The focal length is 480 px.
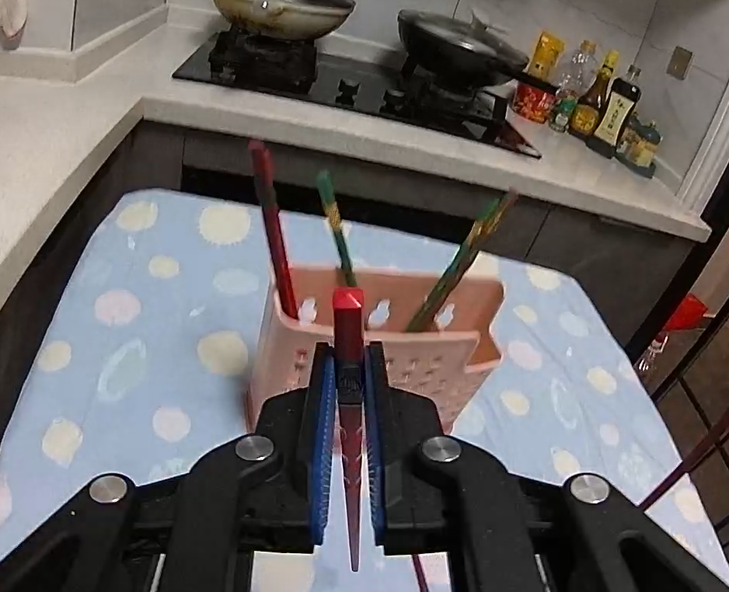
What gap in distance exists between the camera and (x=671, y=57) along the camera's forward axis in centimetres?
109.4

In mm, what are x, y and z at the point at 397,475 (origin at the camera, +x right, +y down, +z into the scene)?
(6, 30, 77)

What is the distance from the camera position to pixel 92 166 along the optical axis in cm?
51.8

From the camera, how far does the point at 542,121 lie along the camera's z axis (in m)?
1.202

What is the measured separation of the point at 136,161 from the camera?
74.7 centimetres

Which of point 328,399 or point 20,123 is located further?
point 20,123

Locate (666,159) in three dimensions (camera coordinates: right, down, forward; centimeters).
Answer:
(87.9, -36.2, 114.1)

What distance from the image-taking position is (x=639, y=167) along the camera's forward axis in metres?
1.145

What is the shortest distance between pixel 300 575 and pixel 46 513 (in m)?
0.182

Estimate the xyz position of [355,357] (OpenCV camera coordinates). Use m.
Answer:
(-0.002, 0.015, 0.115)

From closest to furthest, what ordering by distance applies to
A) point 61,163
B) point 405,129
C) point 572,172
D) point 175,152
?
point 61,163 → point 175,152 → point 405,129 → point 572,172

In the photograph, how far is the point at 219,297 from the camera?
1.541ft

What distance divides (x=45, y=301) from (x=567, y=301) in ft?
2.250

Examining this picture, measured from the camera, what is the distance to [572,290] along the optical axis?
2.249ft

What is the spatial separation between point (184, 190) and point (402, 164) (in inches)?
15.54

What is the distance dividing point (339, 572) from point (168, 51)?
0.991 metres

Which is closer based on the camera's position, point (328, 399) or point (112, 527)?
point (112, 527)

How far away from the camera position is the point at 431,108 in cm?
97.1

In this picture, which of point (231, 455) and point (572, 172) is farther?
point (572, 172)

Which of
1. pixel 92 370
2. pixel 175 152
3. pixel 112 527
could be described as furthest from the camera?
pixel 175 152

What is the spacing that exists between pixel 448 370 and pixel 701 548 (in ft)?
1.264

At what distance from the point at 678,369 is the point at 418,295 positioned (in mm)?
1115

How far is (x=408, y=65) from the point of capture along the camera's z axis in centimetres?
108.6
